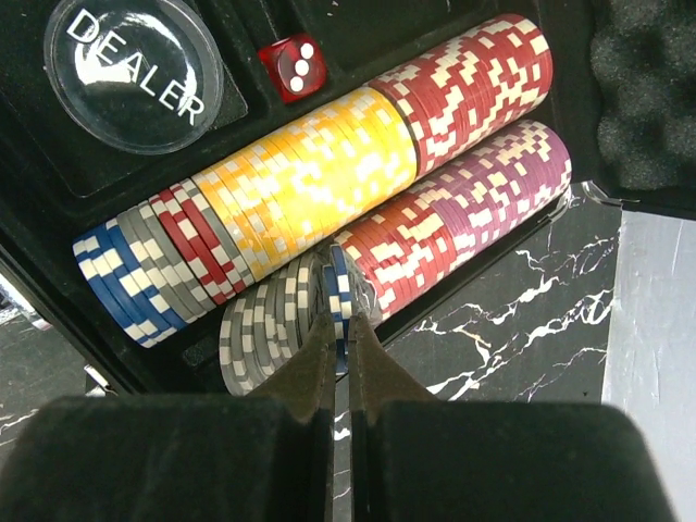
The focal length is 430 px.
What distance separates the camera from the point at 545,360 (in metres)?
0.299

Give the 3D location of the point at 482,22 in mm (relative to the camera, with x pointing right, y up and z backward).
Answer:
(52, 94, -163)

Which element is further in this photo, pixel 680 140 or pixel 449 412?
pixel 680 140

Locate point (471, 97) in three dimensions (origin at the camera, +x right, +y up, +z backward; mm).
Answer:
(43, 59, -148)

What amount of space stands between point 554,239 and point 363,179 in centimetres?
17.8

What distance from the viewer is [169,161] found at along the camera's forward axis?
0.458 feet

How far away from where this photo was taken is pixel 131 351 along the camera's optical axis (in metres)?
0.124

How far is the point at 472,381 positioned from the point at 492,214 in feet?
0.453

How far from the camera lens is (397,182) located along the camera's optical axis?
147 mm

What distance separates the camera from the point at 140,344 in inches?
4.96

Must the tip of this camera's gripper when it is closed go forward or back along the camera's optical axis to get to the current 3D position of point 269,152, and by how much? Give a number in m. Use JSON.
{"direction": "back", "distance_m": 0.019}

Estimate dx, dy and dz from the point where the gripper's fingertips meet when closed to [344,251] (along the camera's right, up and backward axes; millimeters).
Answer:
(0, 25, -5)

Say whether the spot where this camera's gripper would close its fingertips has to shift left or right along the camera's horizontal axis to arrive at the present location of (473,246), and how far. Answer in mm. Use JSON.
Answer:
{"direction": "right", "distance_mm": 51}

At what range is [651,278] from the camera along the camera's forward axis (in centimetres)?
28.9

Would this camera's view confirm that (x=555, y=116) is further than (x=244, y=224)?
Yes

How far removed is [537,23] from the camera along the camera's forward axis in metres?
0.158

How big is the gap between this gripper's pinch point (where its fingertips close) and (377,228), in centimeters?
3.7

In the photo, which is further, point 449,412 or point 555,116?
point 555,116

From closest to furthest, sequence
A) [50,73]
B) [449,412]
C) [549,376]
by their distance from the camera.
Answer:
1. [449,412]
2. [50,73]
3. [549,376]

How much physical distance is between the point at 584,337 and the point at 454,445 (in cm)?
33.0

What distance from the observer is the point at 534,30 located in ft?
0.512

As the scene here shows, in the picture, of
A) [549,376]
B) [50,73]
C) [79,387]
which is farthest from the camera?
[549,376]

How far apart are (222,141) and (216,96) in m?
0.017

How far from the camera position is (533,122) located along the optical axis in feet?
0.593

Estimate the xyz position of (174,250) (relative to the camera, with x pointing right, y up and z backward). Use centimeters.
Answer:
(-4.8, 0.4, -11.8)

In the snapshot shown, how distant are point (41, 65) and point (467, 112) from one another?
133mm
